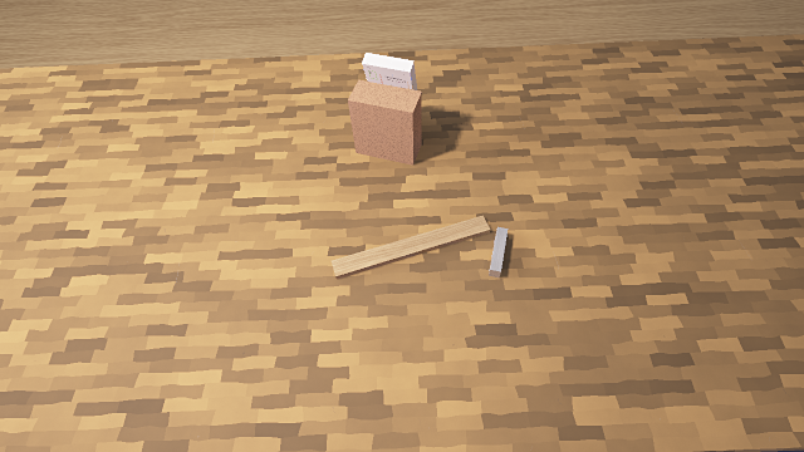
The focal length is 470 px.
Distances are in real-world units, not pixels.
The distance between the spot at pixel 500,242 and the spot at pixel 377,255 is 15.2 centimetres.
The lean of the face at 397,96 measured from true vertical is 90 deg.
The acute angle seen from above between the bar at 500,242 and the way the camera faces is 17 deg.
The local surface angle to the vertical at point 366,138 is 0 deg.
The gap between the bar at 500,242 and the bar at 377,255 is 0.8 centimetres.
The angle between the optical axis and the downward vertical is 34 deg.
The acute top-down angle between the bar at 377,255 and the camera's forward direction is 74 deg.
